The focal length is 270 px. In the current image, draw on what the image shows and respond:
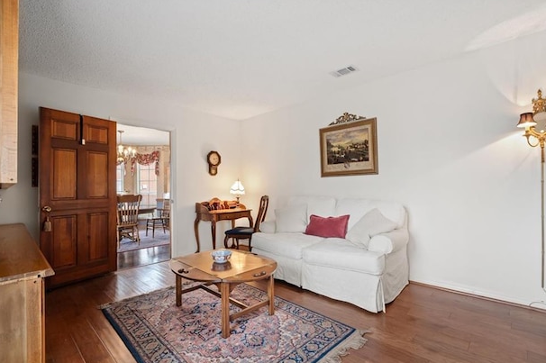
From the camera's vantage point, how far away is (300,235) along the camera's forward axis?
348cm

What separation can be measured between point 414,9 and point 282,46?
115 cm

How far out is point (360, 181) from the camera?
12.1 feet

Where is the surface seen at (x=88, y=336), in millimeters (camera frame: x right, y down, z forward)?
(-1414, 1189, 2048)

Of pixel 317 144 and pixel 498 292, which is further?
pixel 317 144

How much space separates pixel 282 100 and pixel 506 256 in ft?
11.1

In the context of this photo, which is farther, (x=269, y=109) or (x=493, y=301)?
(x=269, y=109)

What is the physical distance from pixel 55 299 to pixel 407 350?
3299 mm

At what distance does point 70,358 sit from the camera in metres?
1.78

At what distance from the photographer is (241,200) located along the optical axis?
17.8 ft

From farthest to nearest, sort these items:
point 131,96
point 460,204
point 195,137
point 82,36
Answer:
point 195,137, point 131,96, point 460,204, point 82,36

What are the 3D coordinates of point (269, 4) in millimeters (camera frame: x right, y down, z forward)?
(-24, -1337, 2033)

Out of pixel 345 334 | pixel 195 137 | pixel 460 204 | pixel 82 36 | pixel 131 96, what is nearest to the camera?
pixel 345 334

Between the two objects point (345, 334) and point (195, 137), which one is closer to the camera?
point (345, 334)

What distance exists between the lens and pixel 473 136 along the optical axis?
9.22 feet

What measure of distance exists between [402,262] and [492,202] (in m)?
1.07

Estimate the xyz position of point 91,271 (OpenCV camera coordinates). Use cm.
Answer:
(-228, 113, 336)

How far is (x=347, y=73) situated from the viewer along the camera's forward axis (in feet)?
10.8

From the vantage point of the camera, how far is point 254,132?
5.21 meters

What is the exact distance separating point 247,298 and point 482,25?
10.9ft

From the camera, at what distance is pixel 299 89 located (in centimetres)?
382

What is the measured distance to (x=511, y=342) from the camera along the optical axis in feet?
6.31

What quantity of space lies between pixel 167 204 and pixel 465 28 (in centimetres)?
713
